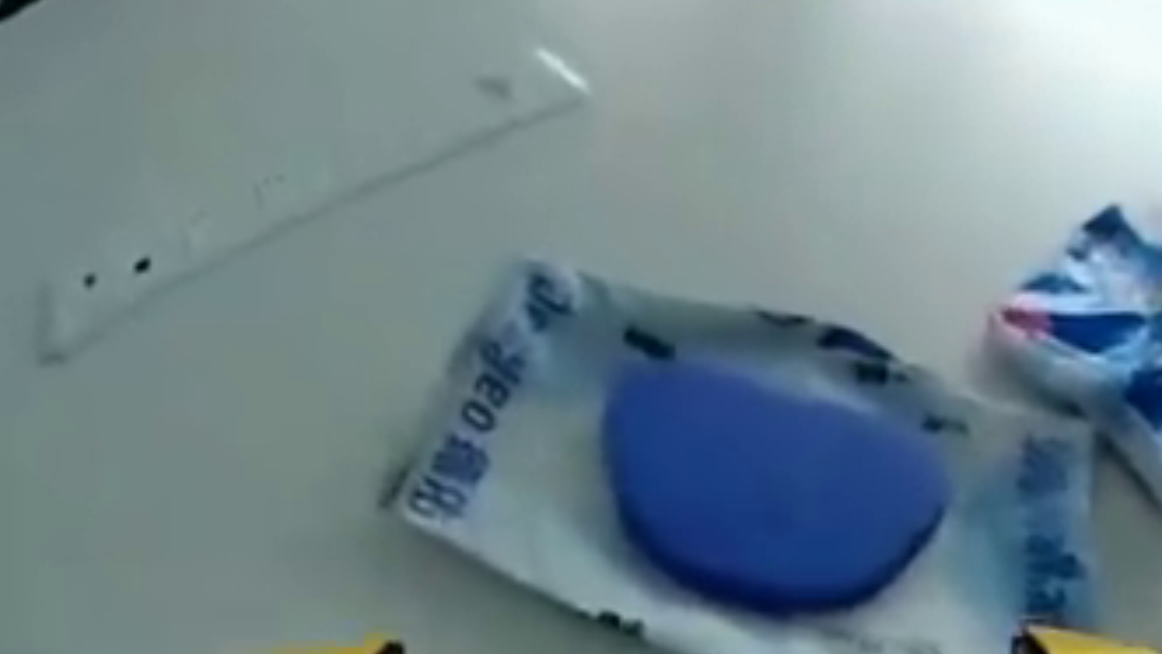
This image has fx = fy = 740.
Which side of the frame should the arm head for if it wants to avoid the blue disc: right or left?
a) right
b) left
b
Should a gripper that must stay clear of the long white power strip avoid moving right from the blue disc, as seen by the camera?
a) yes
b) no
b
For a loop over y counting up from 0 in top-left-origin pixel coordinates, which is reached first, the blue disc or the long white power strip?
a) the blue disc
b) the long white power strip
b
